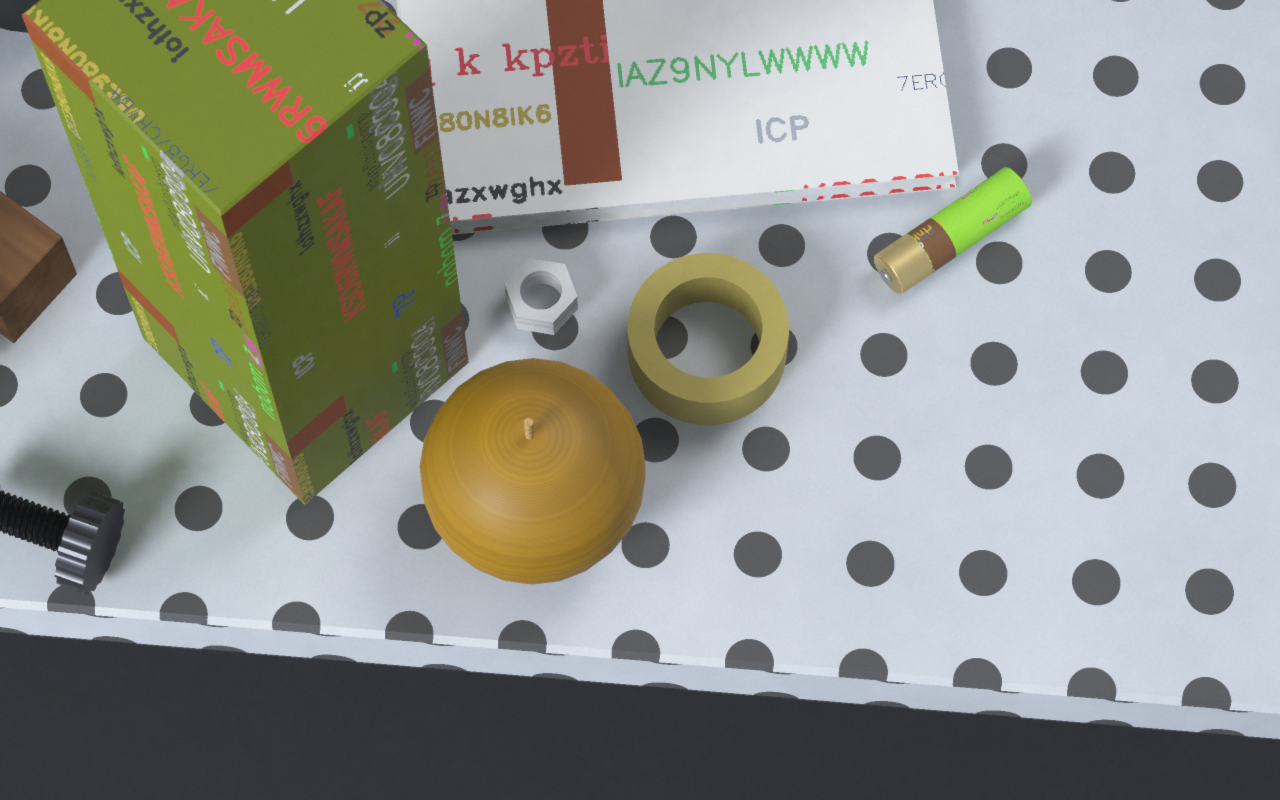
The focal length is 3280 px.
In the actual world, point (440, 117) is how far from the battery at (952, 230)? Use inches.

Around 6.3 inches

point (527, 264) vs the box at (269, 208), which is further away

Point (527, 264)

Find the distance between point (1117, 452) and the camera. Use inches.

Around 38.4 inches

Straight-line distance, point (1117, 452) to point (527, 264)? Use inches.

Around 7.3 inches

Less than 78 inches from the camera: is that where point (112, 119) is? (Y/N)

Y

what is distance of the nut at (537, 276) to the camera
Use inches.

Around 38.9 inches

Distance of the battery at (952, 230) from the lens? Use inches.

Around 38.8 inches

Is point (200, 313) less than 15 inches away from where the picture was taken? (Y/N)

N

